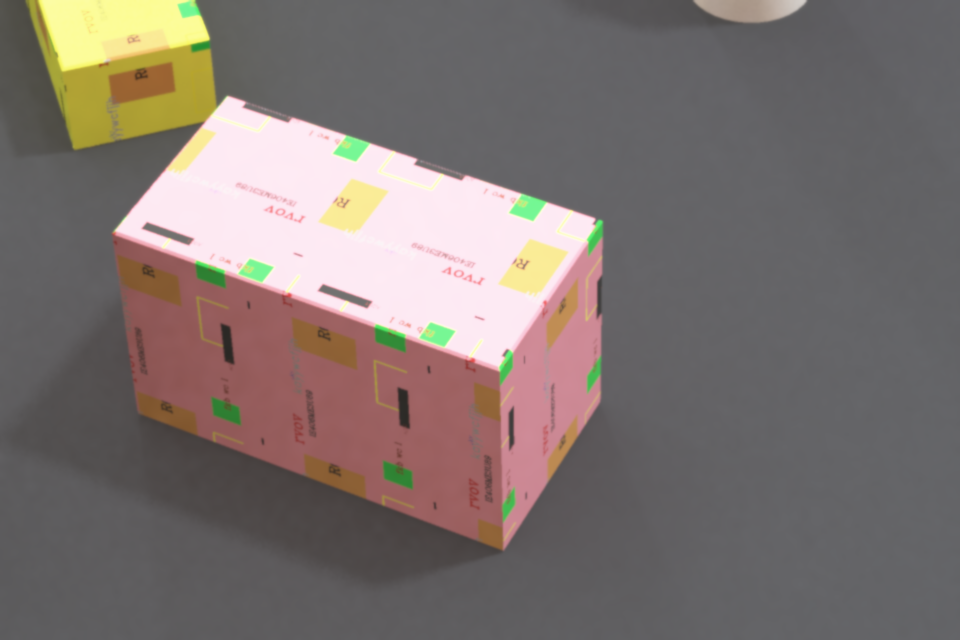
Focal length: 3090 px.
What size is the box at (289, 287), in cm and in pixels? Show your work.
Actual size ≈ 15.6 cm
Edge pixels: (121, 224), (598, 403)
Size in the image = sqrt((598 - 121)^2 + (403 - 224)^2) = 509 px
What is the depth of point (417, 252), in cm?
87.9
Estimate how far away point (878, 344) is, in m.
0.957
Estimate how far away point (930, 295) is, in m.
0.972
